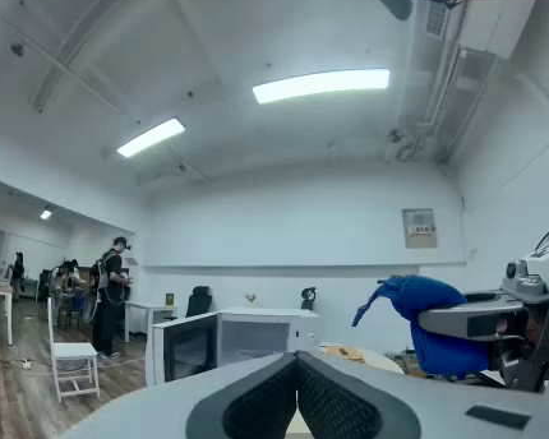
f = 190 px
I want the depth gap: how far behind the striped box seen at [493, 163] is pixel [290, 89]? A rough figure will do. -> This image doesn't seem to have a striped box in it.
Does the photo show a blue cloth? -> Yes.
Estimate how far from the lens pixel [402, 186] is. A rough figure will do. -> 2.4 m.
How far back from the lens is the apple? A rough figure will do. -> I don't see the apple anywhere in the frame.
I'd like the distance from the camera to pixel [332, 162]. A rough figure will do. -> 2.9 m.
